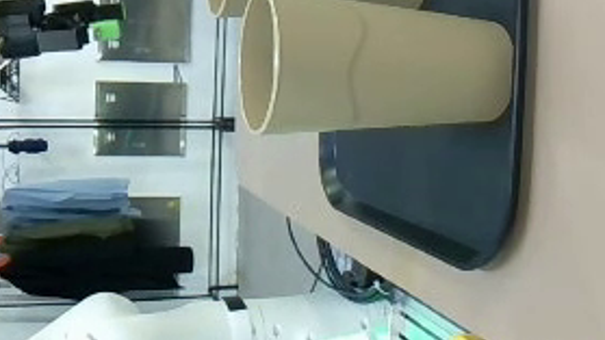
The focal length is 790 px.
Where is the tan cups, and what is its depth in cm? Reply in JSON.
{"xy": [365, 70], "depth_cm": 43.6}
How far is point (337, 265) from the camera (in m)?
1.07
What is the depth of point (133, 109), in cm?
431.7
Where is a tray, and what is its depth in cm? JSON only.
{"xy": [421, 180], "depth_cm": 59.9}
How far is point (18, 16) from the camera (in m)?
0.94
